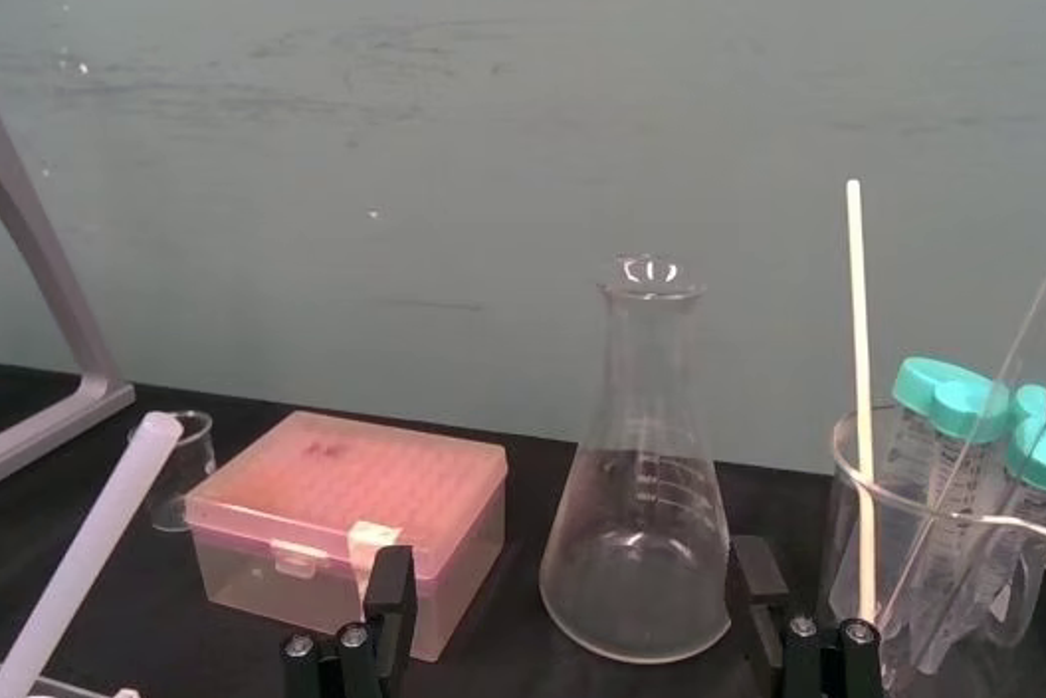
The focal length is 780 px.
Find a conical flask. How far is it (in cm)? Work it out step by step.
Position in the image: (636, 492)
Endpoints: (627, 258), (636, 663)
Size in pixels = sqrt((636 - 627)**2 + (663 - 258)**2) = 405 px
True size ~ 15.8 cm
Depth = focal length * true size / size in pixels = 780 * 15.8 / 405 = 30.4 cm
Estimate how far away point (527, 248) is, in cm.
71.8
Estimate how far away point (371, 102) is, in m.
0.71
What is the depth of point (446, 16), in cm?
66.7
